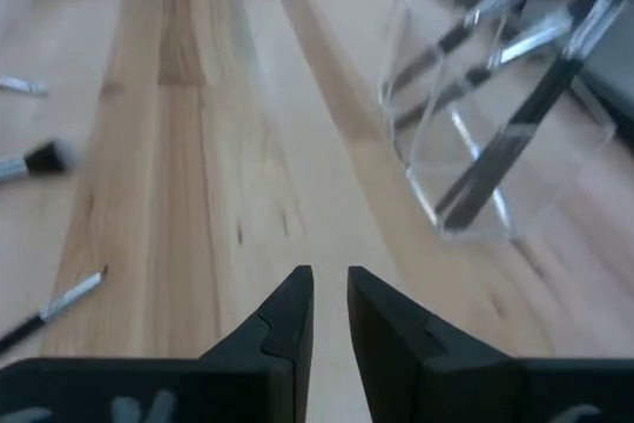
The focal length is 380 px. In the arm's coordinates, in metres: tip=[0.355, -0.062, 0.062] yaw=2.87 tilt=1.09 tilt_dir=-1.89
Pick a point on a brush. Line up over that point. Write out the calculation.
Brush: pixel (38, 321)
Going straight down, the gripper lands at: (299, 376)
Gap right in the picture: about -0.121 m
Gap up in the picture: about 0.019 m
Picture right, in the arm's axes = (cos(yaw), sin(yaw)) = (cos(2.87), sin(2.87)) = (-0.963, 0.268)
Picture up, in the arm's axes = (-sin(yaw), cos(yaw)) = (-0.268, -0.963)
Move = gap right * picture right + gap up * picture up = -0.121 * (-0.963, 0.268) + 0.019 * (-0.268, -0.963) = (0.111, -0.051) m
Target = tip + move = (0.355, -0.062) + (0.111, -0.051) = (0.466, -0.113) m
Length of the move = sqrt(0.111^2 + (-0.051)^2) = 0.122 m
Lined up before the move (within 0.02 m)? 0.122 >= 0.02, so no
